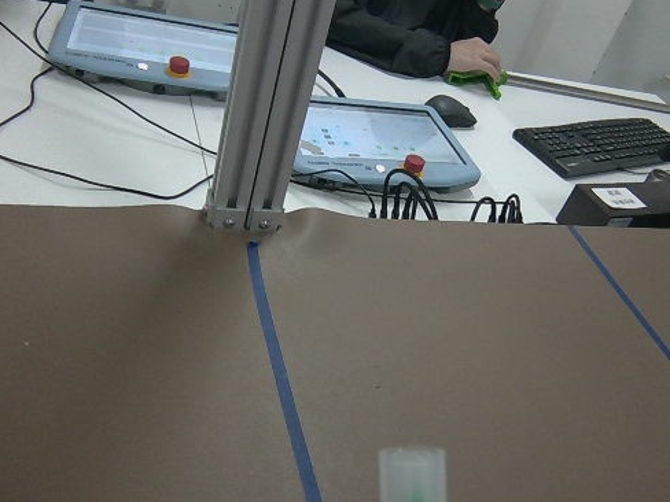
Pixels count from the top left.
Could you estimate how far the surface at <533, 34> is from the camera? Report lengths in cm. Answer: 243.2
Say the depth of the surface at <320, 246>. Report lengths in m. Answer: 0.609
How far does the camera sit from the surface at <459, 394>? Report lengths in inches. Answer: 20.0
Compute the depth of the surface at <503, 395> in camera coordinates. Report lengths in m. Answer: 0.520
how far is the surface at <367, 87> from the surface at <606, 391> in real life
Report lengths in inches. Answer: 30.3
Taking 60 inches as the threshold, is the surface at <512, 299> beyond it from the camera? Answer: no
